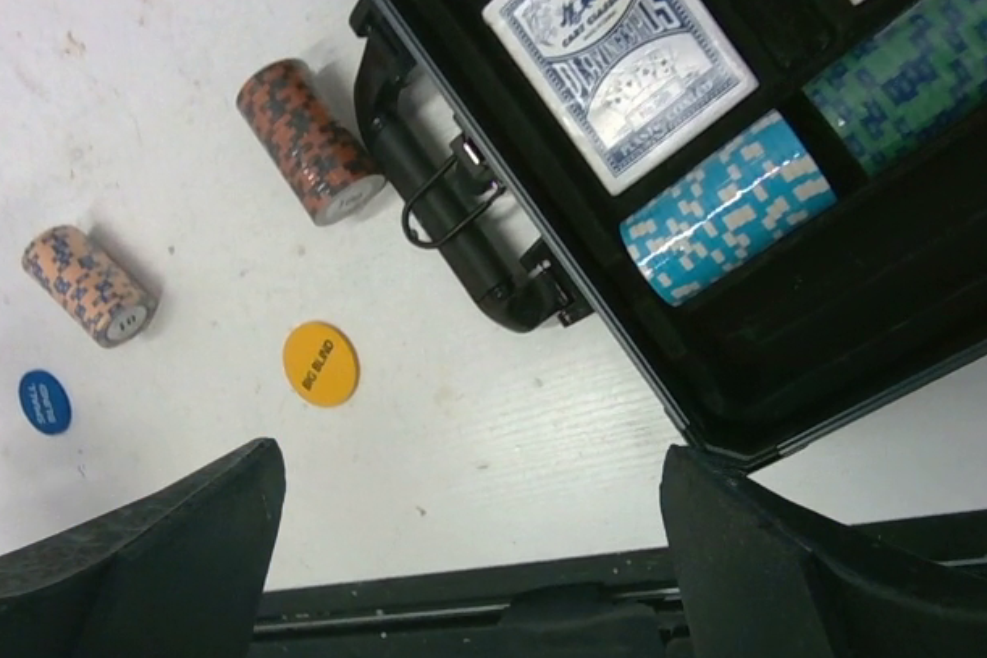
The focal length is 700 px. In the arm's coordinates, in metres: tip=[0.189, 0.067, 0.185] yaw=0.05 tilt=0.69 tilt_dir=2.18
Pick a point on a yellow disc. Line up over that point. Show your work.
Yellow disc: at (320, 354)
Where the gripper would land: (616, 319)
Gap right in the image ≈ -0.173 m
Gap up in the image ≈ -0.046 m
Image right, in the arm's axes = (cos(yaw), sin(yaw)) = (cos(0.05), sin(0.05)) = (0.999, 0.050)
Image up, in the arm's axes = (-sin(yaw), cos(yaw)) = (-0.050, 0.999)
Move = gap right · image right + gap up · image up = -0.173 · (0.999, 0.050) + (-0.046) · (-0.050, 0.999) = (-0.171, -0.055) m
Target = tip + move = (0.189, 0.067) + (-0.171, -0.055) = (0.018, 0.012) m
Distance to move = √((-0.171)² + (-0.055)²) = 0.180 m
Lined up before the move (within 0.02 m)? 0.180 ≥ 0.02, so no
